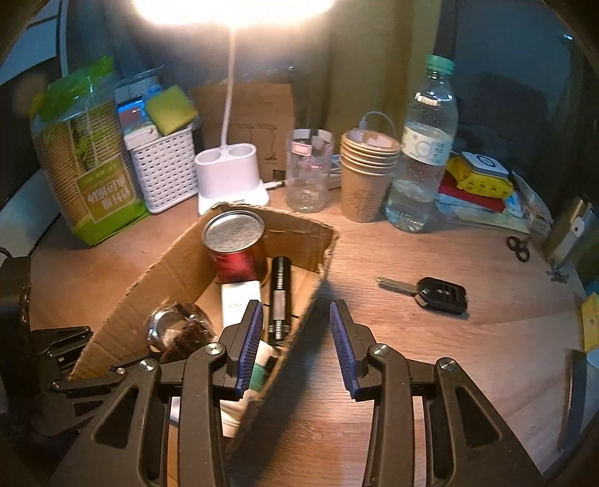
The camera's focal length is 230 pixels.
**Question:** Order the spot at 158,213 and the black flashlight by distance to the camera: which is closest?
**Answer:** black flashlight

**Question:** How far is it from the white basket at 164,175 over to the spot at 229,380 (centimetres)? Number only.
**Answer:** 31.7

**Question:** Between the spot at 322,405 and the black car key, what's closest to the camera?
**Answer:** spot at 322,405

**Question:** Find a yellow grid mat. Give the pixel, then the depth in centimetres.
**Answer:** Yellow grid mat not found

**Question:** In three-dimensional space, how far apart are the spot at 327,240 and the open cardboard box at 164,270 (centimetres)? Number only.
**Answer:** 14.8

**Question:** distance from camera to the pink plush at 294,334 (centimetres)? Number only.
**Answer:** Not in frame

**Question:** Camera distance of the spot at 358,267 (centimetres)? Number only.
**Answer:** 25.7

